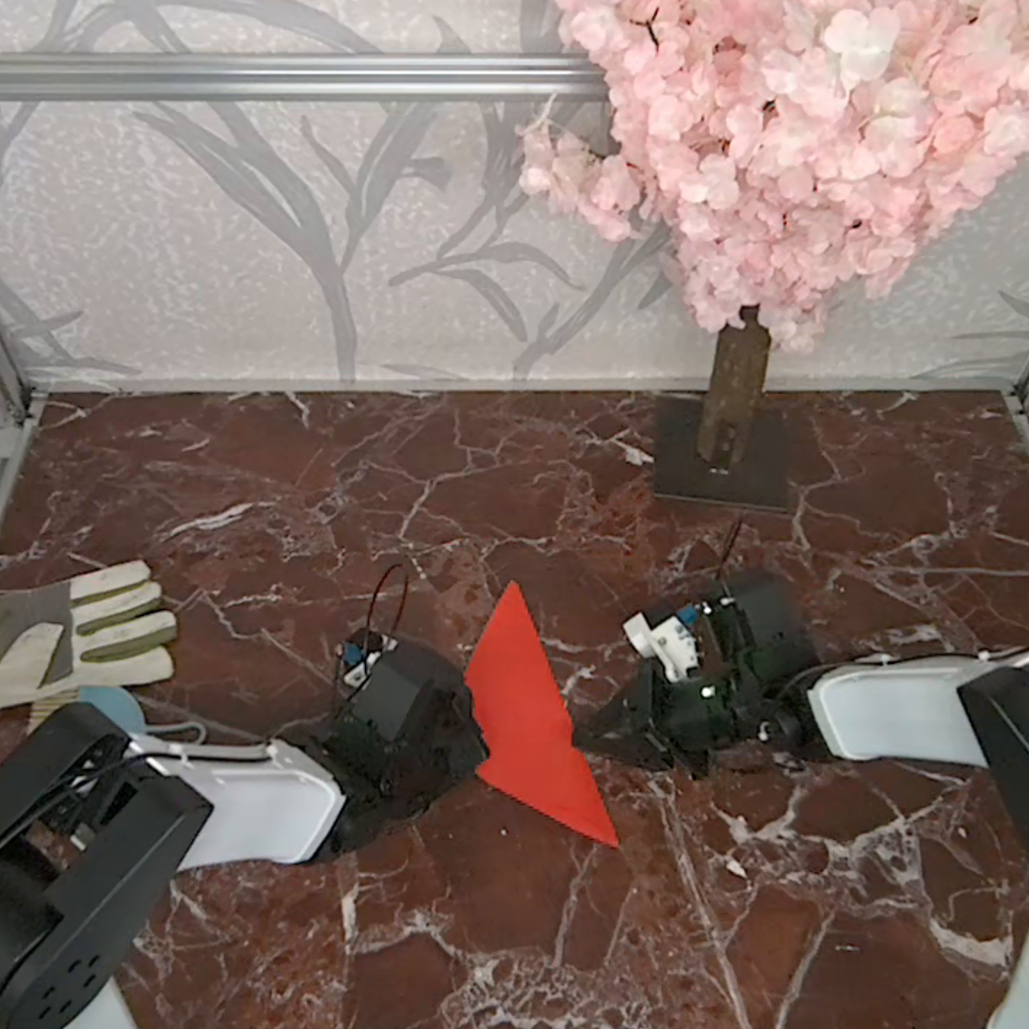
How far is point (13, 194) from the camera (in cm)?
107.3
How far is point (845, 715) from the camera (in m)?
0.70
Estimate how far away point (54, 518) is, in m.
1.12
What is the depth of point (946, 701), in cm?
59.2
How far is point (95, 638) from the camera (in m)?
1.01
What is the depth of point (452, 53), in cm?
97.0
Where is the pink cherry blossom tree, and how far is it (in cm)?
(820, 69), 61.0 cm
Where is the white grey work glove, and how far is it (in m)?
(108, 628), 1.019 m
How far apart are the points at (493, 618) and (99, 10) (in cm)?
65.2
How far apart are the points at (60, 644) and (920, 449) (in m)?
0.92
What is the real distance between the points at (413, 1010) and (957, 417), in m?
0.86
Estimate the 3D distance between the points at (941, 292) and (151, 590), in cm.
90.3
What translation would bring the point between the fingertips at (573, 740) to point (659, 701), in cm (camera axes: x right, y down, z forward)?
6.3, -4.8, -6.6
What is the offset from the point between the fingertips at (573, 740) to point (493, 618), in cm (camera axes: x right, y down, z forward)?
-6.8, -9.2, 10.4
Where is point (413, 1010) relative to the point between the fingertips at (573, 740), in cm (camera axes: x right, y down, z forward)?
-13.2, 17.9, -11.1
